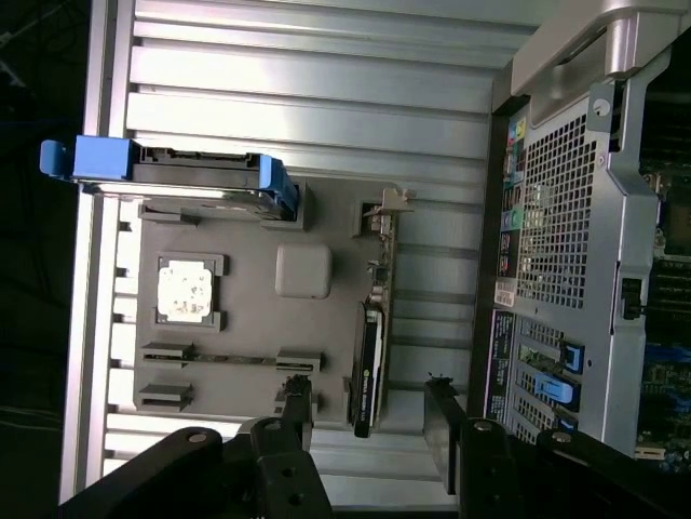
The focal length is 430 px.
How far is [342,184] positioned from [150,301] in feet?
0.627

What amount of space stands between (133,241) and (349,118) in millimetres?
217

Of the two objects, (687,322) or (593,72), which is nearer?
(593,72)

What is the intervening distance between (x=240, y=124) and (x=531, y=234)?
25.4 cm

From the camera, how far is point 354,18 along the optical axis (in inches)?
14.41

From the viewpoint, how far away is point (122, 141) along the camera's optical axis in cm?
20.8

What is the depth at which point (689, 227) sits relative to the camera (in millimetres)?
352

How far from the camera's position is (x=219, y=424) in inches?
14.65

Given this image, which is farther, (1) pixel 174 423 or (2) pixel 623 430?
(1) pixel 174 423

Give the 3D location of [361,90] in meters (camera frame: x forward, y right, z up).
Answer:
(0.368, 0.015, 0.151)

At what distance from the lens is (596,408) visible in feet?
0.691

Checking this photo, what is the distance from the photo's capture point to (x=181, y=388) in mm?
357

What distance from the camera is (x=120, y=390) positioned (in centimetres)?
37.3

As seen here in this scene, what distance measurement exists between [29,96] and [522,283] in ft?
4.778

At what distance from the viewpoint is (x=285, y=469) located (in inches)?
3.31

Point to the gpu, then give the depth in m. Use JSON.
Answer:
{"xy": [368, 361], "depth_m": 0.291}

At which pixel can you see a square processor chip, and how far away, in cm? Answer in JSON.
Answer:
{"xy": [187, 292], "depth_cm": 34.8}

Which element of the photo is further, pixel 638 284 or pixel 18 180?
pixel 18 180

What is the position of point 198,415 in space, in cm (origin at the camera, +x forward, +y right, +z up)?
(37.3, -12.9, -13.3)
